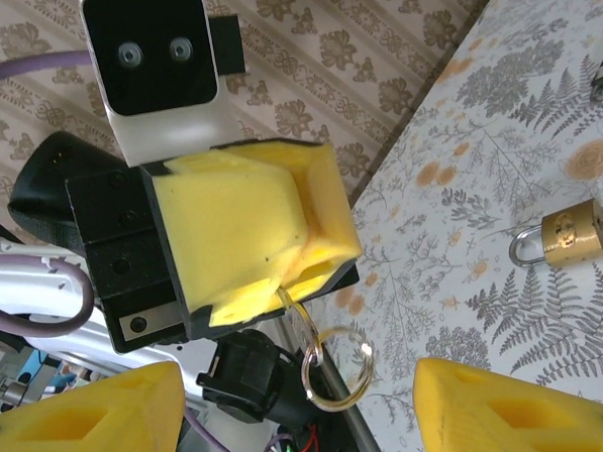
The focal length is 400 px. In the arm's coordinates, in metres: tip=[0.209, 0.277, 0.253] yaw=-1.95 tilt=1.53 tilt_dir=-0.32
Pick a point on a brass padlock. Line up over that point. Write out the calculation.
Brass padlock: at (566, 234)
Where the gripper would land: below the image
Gap right in the image ≈ 0.065 m
Gap up in the image ≈ 0.194 m
Image right, in the arm's axes = (cos(yaw), sin(yaw)) = (cos(-1.95), sin(-1.95)) = (-0.370, -0.929)
Image up, in the arm's axes = (-sin(yaw), cos(yaw)) = (0.929, -0.370)
Move = gap right × image right + gap up × image up = 0.065 × (-0.370, -0.929) + 0.194 × (0.929, -0.370) = (0.156, -0.132) m
New position = tip + move = (0.209, 0.277) + (0.156, -0.132) = (0.365, 0.145) m
Length of the move = √(0.156² + (-0.132)²) = 0.204 m
Lined up already (within 0.02 m)? 0.204 ≥ 0.02, so no
